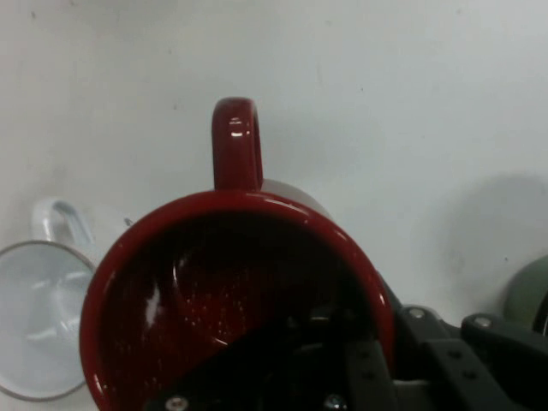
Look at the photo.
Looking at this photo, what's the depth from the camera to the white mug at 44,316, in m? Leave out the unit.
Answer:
0.348
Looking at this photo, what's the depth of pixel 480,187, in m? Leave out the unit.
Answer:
0.325
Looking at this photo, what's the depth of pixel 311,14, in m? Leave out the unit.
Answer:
0.346
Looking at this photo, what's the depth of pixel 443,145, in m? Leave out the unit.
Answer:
0.329
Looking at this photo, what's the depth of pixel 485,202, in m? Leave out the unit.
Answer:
0.324
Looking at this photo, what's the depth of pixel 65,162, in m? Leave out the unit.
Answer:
0.372
